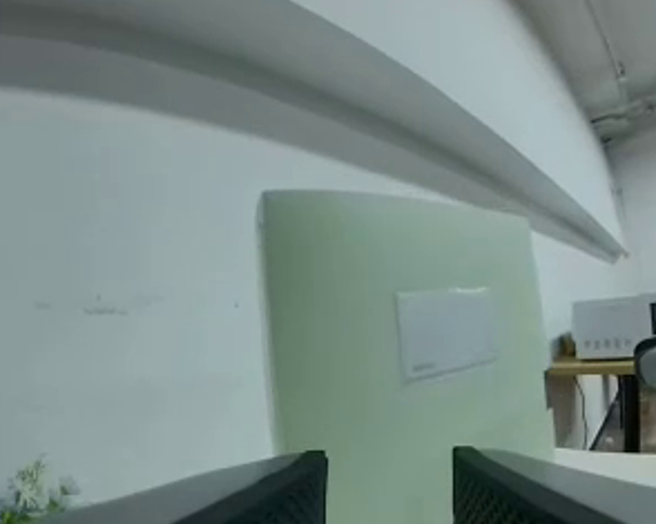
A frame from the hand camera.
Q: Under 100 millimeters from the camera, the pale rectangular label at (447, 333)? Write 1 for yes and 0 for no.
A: 0
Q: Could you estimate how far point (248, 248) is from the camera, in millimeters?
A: 525 millimeters
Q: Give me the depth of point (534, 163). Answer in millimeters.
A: 1036 millimeters
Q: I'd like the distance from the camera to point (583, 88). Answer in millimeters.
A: 2739 millimeters
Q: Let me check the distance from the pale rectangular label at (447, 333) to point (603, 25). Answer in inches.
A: 131 inches
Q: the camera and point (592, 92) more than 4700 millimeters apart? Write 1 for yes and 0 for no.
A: 0
